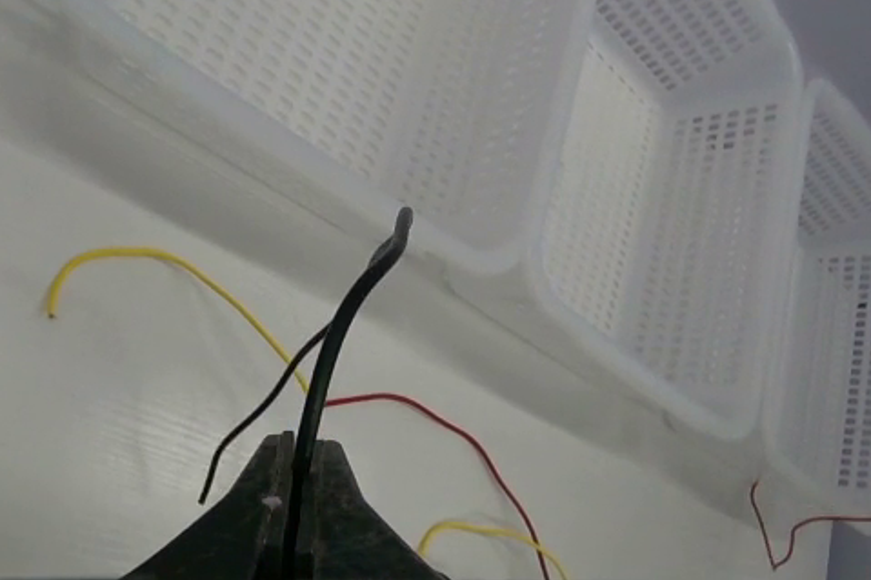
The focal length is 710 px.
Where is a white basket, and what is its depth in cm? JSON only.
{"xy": [839, 397], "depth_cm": 69.7}
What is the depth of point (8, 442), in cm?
32.1
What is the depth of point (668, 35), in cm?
56.9
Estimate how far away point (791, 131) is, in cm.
55.8
